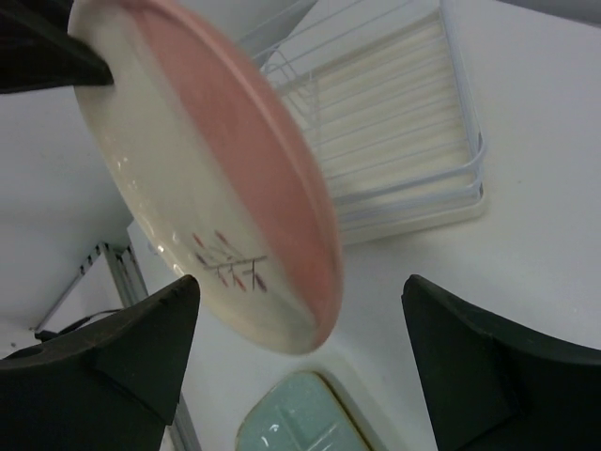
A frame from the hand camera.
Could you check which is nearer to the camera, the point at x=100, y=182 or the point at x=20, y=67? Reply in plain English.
Between the point at x=100, y=182 and the point at x=20, y=67, the one that comes first in depth is the point at x=20, y=67.

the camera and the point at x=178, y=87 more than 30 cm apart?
no

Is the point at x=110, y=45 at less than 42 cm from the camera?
yes

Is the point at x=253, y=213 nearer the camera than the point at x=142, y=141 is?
yes

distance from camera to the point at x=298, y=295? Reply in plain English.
Seen from the camera, the point at x=298, y=295 lies at a depth of 16.6 cm.

